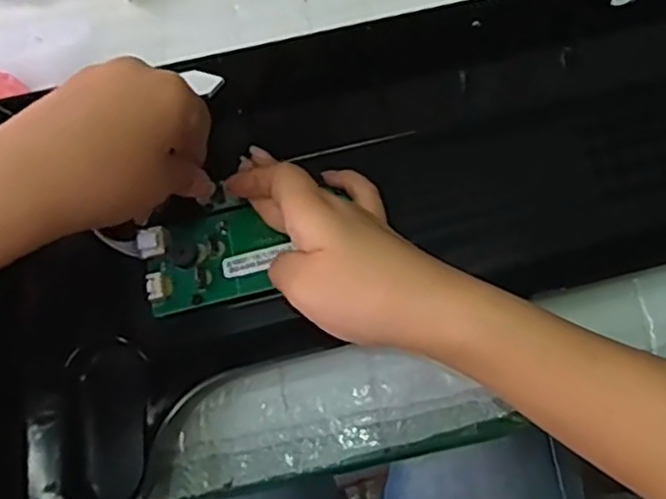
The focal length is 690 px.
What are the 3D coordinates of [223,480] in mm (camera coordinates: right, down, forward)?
(-47, 106, 336)

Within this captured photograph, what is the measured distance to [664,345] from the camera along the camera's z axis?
12.82 inches

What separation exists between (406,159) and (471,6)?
0.089 meters

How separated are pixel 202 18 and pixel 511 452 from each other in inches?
14.16

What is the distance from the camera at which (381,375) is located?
0.338 meters

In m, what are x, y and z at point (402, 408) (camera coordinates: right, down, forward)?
(0.036, 0.075, 0.334)

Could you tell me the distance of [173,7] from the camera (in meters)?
0.429

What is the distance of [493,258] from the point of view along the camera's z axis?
1.184 feet

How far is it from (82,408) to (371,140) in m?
0.193

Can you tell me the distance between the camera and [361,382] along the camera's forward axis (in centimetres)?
33.9

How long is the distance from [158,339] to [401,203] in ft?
0.465

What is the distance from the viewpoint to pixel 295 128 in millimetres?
375

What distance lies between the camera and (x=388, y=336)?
0.285m

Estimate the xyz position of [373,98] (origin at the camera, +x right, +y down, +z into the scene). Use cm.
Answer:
(2.4, -8.1, 36.4)

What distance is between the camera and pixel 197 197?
35.6 centimetres

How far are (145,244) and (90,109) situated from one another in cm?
9.3

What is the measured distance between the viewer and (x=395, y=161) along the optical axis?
0.375 meters
